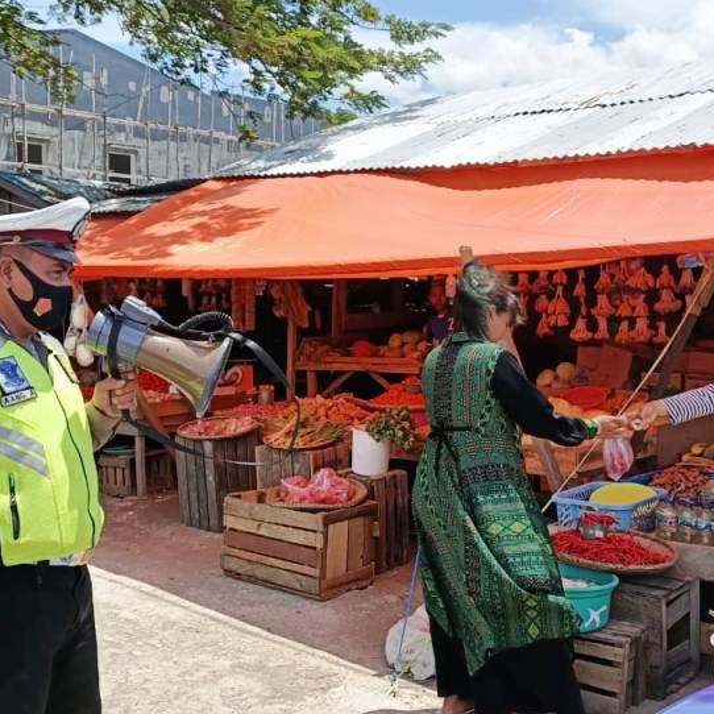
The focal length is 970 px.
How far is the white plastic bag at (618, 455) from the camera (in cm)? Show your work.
Edges: (618, 436), (618, 480)
Actual span ≈ 23.5 cm
Span in pixels = 480 - 436 = 44 px
Depth = focal length × actual span / span in pixels = 970 × 23.5 / 44 = 518.1 cm
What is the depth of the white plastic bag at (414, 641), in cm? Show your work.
Edges: (418, 606), (418, 681)
Actual span ≈ 38.9 cm
Span in pixels = 681 - 606 = 75 px
Depth = focal length × actual span / span in pixels = 970 × 38.9 / 75 = 503.1 cm
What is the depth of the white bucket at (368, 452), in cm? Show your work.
Edges: (362, 428), (362, 476)
Actual span ≈ 34.5 cm
Span in pixels = 476 - 428 = 48 px
Depth = focal length × actual span / span in pixels = 970 × 34.5 / 48 = 697.2 cm
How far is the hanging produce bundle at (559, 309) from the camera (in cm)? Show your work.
Edges: (560, 284), (560, 328)
Actual span ≈ 37.1 cm
Span in pixels = 328 - 284 = 44 px
Depth = focal length × actual span / span in pixels = 970 × 37.1 / 44 = 817.9 cm
